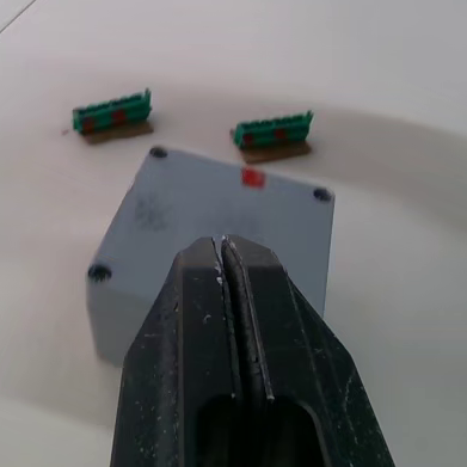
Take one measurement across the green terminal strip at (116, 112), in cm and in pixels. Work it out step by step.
Actual size ~ 4.3 cm
Edge pixels: (73, 125), (149, 104)
Size in pixels = sqrt((149 - 73)**2 + (125 - 104)**2) = 79 px
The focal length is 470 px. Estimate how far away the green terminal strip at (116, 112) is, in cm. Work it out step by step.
Depth = focal length * actual size / size in pixels = 470 * 4.3 / 79 = 25.6 cm
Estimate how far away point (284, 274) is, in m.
0.074
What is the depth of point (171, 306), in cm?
6.9
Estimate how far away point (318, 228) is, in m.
0.154
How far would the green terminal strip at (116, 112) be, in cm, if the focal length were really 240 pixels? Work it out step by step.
Depth = focal length * actual size / size in pixels = 240 * 4.3 / 79 = 13.1 cm
